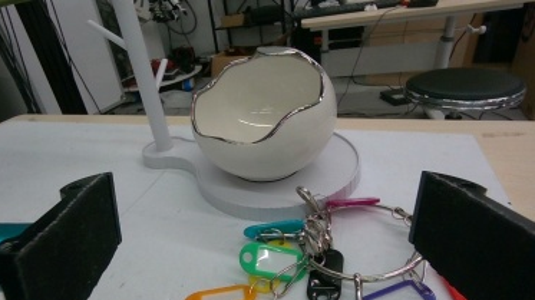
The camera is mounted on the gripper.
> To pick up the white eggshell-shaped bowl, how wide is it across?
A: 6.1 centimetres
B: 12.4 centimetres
B
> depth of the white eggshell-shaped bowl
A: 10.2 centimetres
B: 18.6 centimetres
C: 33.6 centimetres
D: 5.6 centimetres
C
